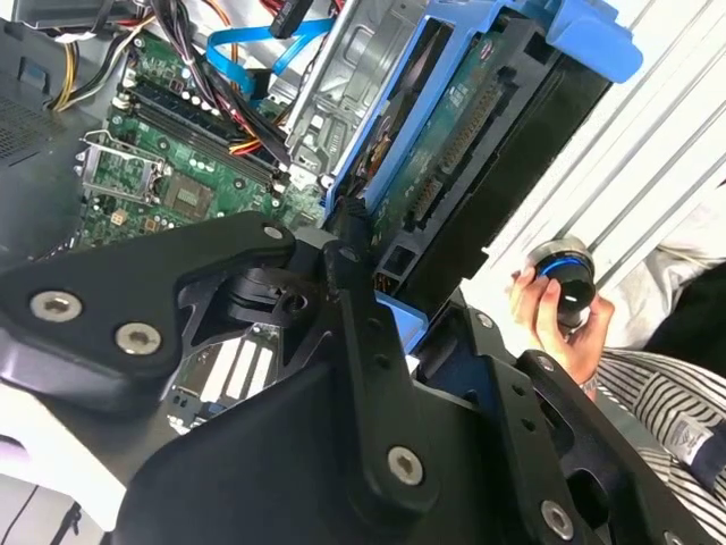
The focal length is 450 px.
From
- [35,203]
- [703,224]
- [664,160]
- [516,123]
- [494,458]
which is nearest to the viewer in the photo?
[494,458]

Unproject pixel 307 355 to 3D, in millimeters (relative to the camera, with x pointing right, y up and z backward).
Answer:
(-12, -19, -100)

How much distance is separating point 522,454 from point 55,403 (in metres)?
0.071

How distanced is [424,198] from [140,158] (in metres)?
0.371

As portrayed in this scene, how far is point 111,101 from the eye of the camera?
397mm

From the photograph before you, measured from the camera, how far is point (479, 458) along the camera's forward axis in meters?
0.080

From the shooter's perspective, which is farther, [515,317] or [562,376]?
[515,317]

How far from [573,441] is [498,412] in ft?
0.098

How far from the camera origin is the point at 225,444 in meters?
0.062

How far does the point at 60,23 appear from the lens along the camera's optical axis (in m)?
0.262

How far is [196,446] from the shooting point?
0.060 m

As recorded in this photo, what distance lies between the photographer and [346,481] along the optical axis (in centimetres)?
6.2

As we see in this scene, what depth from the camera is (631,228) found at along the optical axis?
0.462 meters

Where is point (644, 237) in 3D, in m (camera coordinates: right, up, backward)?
(0.298, 0.034, -0.467)

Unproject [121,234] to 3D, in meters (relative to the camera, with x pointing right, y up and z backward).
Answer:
(-0.245, 0.037, -0.459)

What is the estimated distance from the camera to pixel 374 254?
12.9 cm

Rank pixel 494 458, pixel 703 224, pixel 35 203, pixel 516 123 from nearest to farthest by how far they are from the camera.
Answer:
pixel 494 458
pixel 516 123
pixel 35 203
pixel 703 224

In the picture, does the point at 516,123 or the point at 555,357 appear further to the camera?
the point at 555,357

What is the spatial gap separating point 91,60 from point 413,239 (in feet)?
1.302

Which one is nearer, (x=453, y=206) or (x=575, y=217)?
(x=453, y=206)

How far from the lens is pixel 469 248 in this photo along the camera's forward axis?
4.57 inches

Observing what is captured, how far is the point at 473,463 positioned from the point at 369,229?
0.083m

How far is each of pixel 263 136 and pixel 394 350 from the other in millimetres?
280
